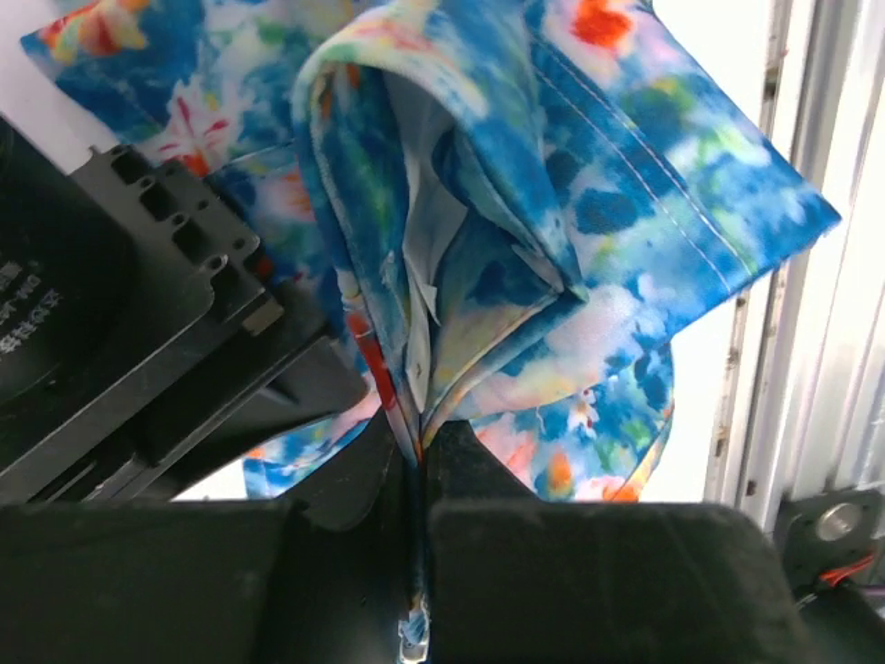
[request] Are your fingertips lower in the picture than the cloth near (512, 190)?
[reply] yes
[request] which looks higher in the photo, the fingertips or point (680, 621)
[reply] the fingertips
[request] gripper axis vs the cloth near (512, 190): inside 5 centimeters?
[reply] no
